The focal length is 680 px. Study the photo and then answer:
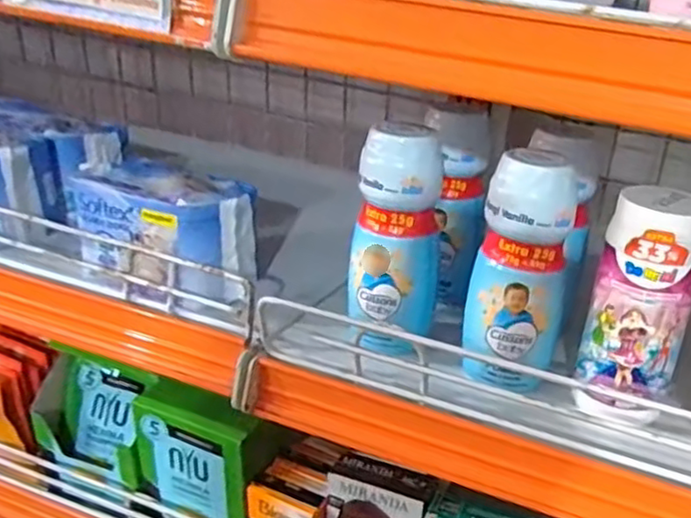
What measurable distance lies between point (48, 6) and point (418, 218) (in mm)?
209

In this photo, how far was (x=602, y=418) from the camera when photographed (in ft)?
1.136

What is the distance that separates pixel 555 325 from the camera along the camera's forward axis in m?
0.358

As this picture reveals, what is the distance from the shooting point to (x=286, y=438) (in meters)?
0.494

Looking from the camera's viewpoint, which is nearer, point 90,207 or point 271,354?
point 271,354

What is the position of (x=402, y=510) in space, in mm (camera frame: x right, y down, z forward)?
(38, 162, 421)

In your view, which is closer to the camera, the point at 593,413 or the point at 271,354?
the point at 593,413

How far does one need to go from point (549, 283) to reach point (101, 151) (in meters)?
0.367

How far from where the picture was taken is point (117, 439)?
55.9cm

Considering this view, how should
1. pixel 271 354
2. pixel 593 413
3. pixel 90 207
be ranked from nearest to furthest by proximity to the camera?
pixel 593 413
pixel 271 354
pixel 90 207

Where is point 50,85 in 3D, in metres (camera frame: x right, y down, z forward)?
(-0.364, -0.215, 0.956)

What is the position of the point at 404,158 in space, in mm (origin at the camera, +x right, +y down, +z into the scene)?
(33, -52, 366)

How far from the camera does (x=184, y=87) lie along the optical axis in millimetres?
846

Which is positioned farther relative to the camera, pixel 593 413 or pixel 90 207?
pixel 90 207

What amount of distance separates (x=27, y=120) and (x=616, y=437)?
480 mm

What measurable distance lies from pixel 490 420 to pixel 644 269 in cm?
12.2

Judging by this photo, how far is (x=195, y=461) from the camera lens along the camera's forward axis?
48.4 centimetres

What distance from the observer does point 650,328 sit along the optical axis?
31.8 centimetres

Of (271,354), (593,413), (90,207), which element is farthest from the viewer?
(90,207)

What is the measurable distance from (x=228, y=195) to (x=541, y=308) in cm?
20.6

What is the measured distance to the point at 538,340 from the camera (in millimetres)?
352

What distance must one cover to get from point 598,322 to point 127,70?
700mm

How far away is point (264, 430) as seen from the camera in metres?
0.480
